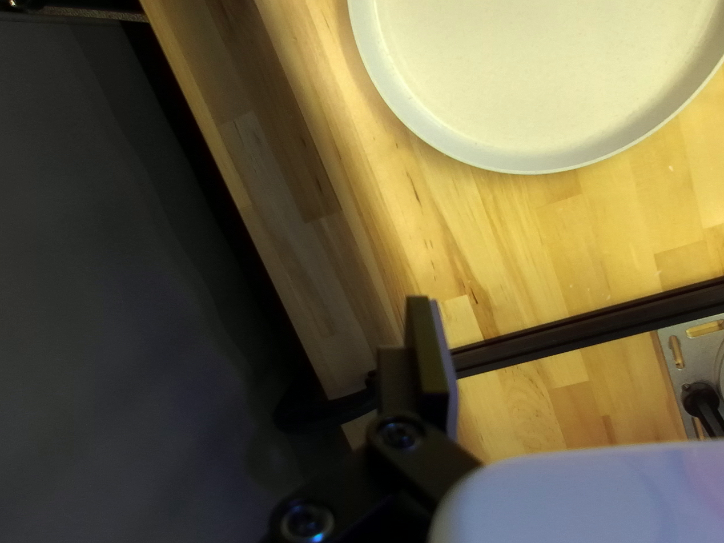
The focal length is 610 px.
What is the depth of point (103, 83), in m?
0.56
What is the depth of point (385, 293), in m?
0.51
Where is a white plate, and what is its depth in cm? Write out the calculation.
Pixel: (531, 84)
Edges: (376, 86), (702, 86)
Size in pixels = 702 - 376 = 326 px
Physical size: about 21.3 cm
Distance from the camera = focal length * physical size / size in pixels = 610 * 21.3 / 326 = 39.9 cm
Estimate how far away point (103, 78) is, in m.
0.57
